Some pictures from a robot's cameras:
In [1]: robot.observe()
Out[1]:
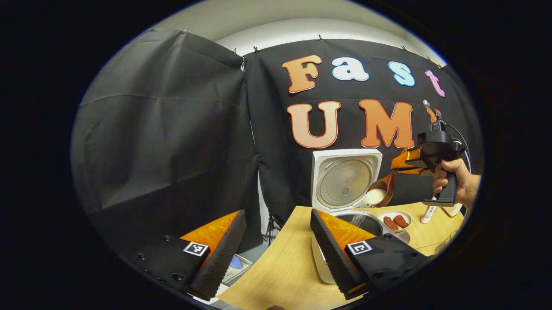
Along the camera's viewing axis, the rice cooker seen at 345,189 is 426 millimetres out.
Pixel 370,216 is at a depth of 373 millimetres.
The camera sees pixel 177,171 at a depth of 485 millimetres.
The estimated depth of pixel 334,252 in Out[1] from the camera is 66 millimetres.
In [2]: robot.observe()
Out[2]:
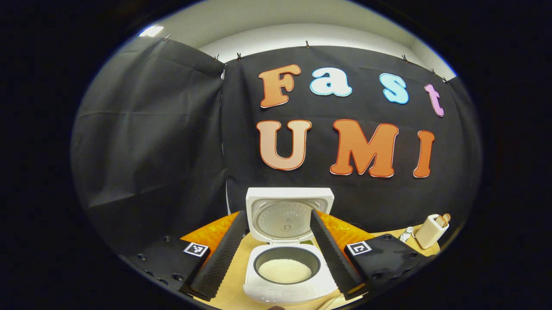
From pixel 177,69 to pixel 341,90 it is 979 millimetres.
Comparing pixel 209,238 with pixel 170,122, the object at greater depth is pixel 170,122.
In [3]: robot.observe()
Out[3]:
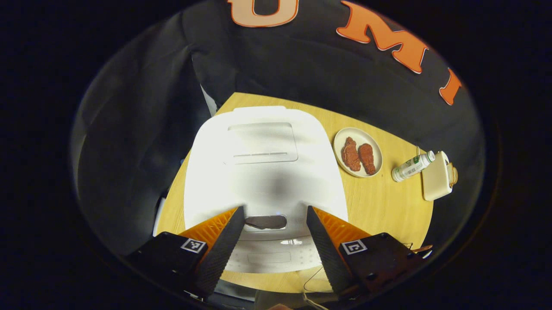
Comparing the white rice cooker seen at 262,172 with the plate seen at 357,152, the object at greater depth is the plate.
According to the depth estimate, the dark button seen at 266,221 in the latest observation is 153 millimetres from the camera.
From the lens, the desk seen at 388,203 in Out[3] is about 321 millimetres away.
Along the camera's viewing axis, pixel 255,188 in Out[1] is 1044 millimetres out.
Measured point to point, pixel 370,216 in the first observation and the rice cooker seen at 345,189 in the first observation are 167 millimetres apart.
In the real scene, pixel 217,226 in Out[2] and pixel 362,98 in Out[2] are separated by 804 millimetres, point to point.
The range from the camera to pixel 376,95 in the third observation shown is 389 millimetres.
